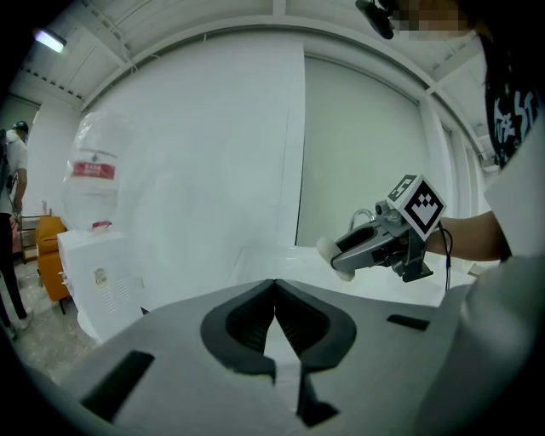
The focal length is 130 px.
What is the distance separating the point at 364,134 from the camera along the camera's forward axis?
2.436 feet

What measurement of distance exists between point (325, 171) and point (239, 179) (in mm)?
525

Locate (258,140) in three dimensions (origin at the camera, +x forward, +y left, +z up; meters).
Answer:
(0.605, 0.076, 0.397)

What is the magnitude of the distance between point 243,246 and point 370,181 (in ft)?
3.06

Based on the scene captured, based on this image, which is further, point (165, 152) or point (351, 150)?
point (351, 150)

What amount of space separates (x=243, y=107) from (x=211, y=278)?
0.99 meters

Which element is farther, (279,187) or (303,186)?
(303,186)

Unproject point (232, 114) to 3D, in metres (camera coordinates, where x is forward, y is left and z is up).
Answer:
(0.597, 0.233, 0.586)

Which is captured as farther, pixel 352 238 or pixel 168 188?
pixel 168 188

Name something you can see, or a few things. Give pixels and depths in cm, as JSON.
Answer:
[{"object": "soap", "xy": [328, 249], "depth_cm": 19.9}]

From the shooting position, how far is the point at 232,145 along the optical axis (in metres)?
0.61

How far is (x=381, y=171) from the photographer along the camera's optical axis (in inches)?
29.75

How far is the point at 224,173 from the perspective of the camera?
61.3 cm

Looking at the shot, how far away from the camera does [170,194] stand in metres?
0.61

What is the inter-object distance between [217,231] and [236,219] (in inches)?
4.69

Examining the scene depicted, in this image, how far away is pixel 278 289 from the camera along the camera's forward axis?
96mm

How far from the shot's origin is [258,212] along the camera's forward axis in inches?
24.55

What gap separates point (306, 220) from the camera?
758 mm
